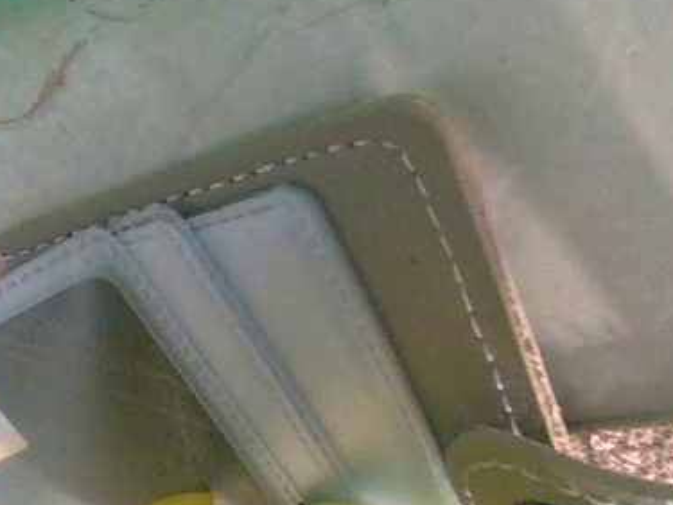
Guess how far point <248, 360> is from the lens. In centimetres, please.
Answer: 8.0 centimetres, roughly.
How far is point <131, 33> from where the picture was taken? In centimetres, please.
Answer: Roughly 6.9 centimetres from the viewpoint.
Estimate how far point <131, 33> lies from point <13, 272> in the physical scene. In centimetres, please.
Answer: Roughly 3.3 centimetres in a straight line.
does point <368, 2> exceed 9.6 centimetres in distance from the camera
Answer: No
